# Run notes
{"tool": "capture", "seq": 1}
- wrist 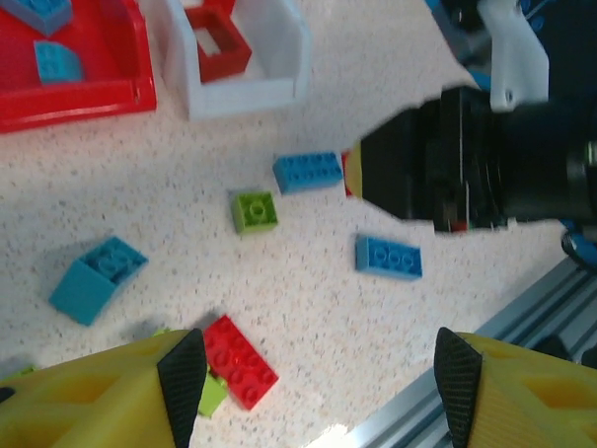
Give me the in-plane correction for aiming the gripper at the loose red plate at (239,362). 5.9 cm left / 15.0 cm down
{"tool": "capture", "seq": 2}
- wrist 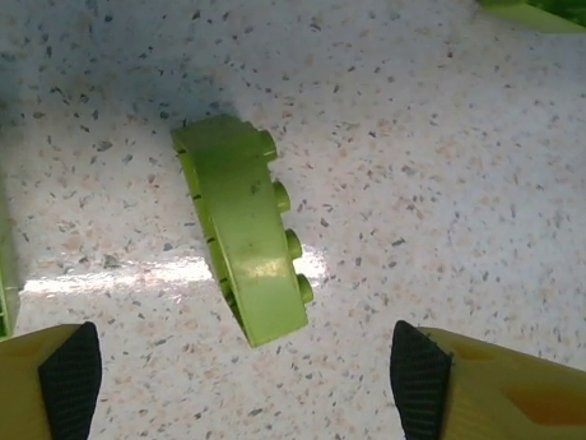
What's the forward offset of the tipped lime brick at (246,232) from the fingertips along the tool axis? 4.7 cm
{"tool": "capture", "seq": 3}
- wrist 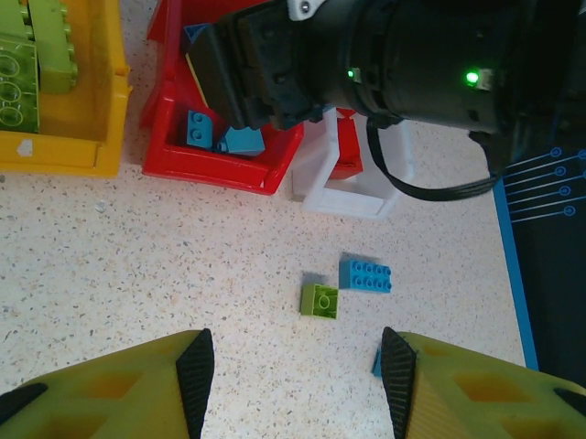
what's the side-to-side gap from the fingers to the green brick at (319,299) 2.1 cm right
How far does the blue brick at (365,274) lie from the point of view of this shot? 40.0 cm
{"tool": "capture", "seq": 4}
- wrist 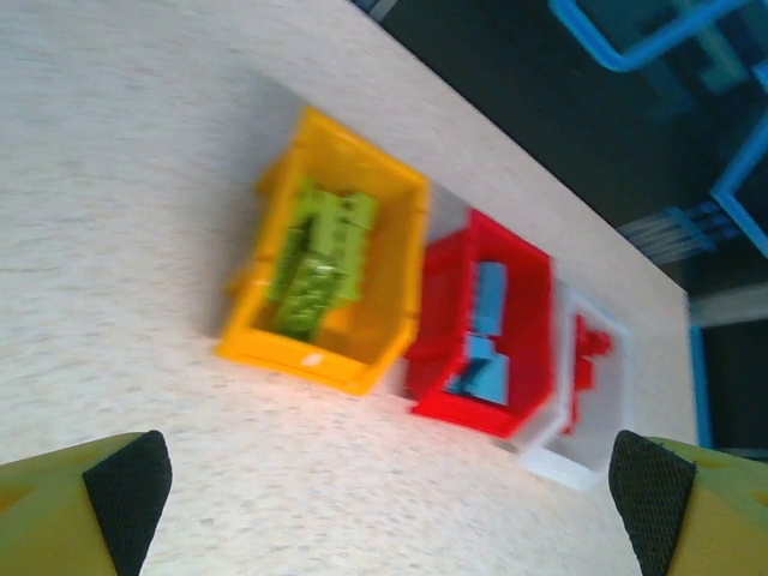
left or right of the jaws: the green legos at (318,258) left
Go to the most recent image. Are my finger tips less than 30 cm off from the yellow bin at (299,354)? yep
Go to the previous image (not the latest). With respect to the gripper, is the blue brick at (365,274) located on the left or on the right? right
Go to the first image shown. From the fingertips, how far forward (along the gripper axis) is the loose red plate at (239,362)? 12.7 cm
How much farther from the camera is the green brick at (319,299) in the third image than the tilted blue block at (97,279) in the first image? 11.1 cm
